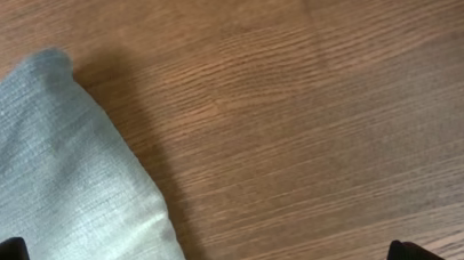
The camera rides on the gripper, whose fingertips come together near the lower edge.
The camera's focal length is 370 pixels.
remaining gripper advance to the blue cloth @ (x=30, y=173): 0.096 m.
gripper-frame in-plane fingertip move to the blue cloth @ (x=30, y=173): Left 0.100 m / down 0.037 m.
